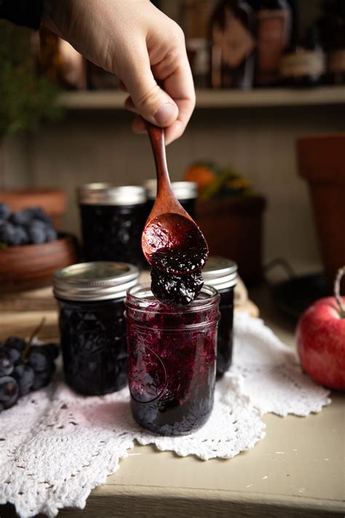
How far back from the lens is the terracotta pot at (235,232), in centimetres?
=> ~87.8 centimeters
Is it the jar filled with jam at (172,360) or pixel (317,31) that's closer to the camera?
=> The jar filled with jam at (172,360)
If I'm looking through this camera, how far away is the silver metal lid at (94,280), in centimetres?
=> ~56.4 centimeters
Need to know if pixel (45,183) is further from the camera than pixel (310,396). Reply YES or NO.
=> YES
does the camera sit more than 110 centimeters from the dark grape at (24,378)
Reply YES or NO.
=> NO
